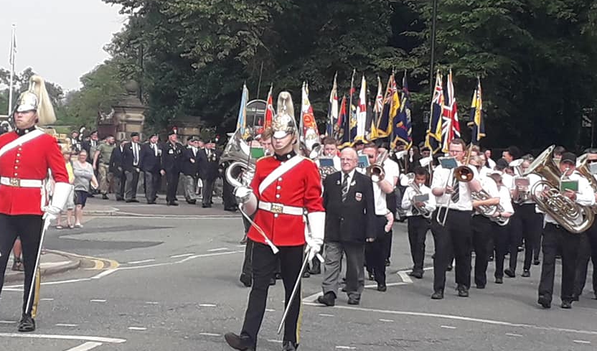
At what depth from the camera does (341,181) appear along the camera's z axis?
12.3 meters

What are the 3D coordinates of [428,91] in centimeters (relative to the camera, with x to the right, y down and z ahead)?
(447, -289, 3576)

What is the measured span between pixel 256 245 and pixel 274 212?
0.32 metres

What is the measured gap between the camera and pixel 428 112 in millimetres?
32606

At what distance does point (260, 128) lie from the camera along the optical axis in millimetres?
20413

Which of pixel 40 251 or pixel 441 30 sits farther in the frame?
pixel 441 30

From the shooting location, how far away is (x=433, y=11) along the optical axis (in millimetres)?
32496

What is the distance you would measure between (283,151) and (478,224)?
6.35 meters

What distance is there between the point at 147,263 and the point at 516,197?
597cm

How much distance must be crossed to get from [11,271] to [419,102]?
23.5 metres

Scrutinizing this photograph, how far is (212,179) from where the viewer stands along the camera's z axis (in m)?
28.8

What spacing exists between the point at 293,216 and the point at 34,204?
2381 mm

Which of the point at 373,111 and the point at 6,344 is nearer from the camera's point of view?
the point at 6,344

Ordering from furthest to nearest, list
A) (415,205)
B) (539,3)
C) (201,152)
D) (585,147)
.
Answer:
(585,147), (539,3), (201,152), (415,205)

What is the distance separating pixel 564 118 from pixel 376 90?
365 inches

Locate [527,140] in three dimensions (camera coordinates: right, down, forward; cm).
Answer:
(908, -140, 4126)

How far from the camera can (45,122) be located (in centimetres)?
992

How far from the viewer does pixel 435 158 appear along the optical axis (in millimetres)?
26346

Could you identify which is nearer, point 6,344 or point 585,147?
point 6,344

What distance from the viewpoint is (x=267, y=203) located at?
8750 mm

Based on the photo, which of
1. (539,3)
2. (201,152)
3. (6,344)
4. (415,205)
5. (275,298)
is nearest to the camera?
(6,344)

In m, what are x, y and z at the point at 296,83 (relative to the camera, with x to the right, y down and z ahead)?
(-0.07, -3.36, 37.89)

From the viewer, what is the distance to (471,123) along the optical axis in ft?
90.0
